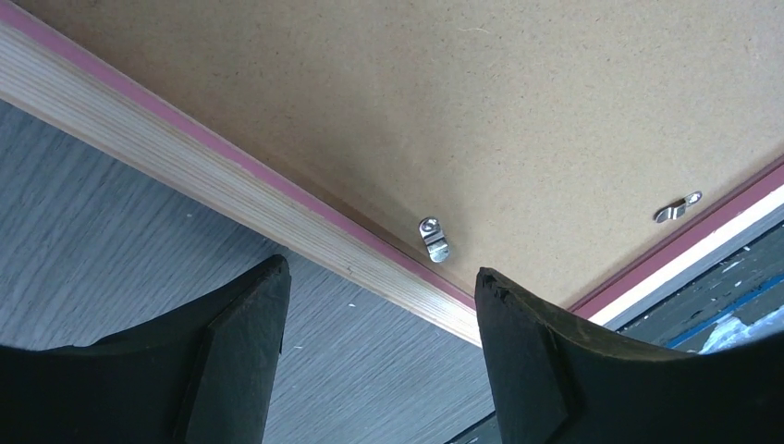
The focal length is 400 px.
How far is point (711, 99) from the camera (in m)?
0.147
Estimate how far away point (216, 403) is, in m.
0.086
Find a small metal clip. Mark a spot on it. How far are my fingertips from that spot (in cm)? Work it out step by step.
Where the fingertips would meet: at (383, 272), depth ~ 14.9 cm
Small metal clip: at (673, 210), depth ~ 18.7 cm
Forward = object depth - fingertip depth = 18.7 - 14.9 = 3.8 cm
Right of the fingertips ~ 13.7 cm
Down from the fingertips ~ -2.4 cm
Total distance = sqrt(forward**2 + right**2 + down**2) = sqrt(3.8**2 + 13.7**2 + (-2.4)**2) = 14.4 cm
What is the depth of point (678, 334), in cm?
28.7
